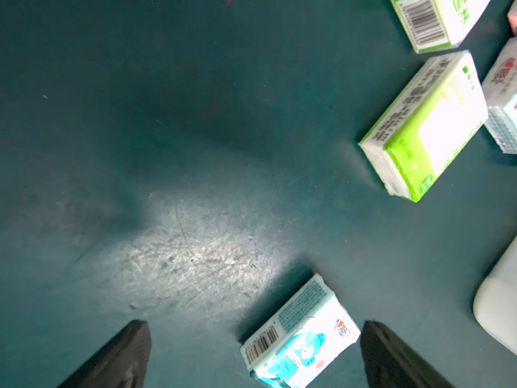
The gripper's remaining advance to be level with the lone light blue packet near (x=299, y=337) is 4 centimeters.
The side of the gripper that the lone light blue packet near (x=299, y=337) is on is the right.
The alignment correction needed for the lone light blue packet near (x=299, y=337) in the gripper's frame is 3 centimeters to the right and 6 centimeters down.
